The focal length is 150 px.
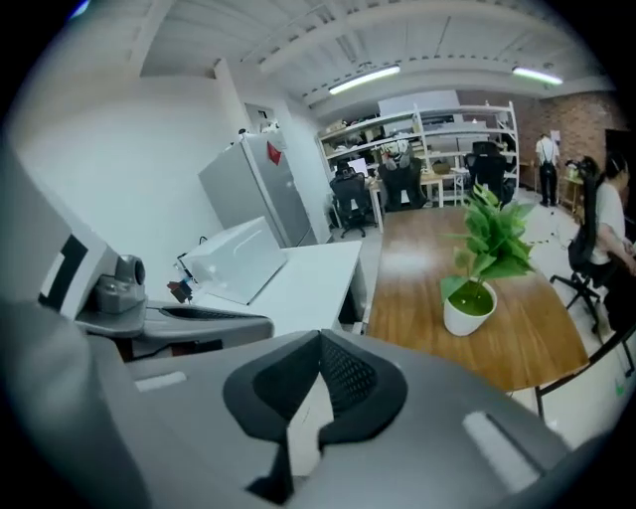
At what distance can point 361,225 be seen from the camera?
8.823ft

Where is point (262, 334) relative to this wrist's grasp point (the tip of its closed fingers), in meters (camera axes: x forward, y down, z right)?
(0.012, 0.017, -0.043)

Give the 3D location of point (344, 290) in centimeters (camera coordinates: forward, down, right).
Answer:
(45.7, 11.1, 7.6)

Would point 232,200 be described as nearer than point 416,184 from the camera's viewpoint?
Yes

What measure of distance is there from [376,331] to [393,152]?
67.11 inches

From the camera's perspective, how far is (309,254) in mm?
732

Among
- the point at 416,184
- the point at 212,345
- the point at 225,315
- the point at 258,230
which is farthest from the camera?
the point at 416,184

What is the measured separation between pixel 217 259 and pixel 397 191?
76.29 inches

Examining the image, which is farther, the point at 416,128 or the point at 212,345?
the point at 416,128

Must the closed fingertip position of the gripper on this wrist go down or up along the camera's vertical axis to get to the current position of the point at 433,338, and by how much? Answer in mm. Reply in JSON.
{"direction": "down", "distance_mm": 132}

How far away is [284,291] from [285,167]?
0.987 m

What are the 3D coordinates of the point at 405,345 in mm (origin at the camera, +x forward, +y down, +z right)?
(278, 200, 190)

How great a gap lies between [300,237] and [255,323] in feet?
3.607

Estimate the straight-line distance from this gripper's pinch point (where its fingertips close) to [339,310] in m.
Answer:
0.324

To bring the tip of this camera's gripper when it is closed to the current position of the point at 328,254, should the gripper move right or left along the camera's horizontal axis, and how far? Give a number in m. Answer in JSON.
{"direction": "right", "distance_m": 0.045}

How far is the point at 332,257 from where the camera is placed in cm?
64.0

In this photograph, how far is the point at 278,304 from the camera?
49.5 centimetres

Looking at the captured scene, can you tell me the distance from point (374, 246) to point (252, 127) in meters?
2.002

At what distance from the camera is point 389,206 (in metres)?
1.864

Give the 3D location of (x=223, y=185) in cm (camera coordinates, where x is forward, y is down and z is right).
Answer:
(86.0, -47.2, -65.4)

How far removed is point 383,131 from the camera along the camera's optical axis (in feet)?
7.901

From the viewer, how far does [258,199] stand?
87.1 centimetres

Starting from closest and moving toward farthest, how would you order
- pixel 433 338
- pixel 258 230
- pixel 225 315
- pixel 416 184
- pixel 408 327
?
pixel 225 315, pixel 433 338, pixel 408 327, pixel 258 230, pixel 416 184

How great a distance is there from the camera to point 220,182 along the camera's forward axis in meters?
0.850

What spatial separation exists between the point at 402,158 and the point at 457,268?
4.751 feet

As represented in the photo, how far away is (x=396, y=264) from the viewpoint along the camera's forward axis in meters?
0.508
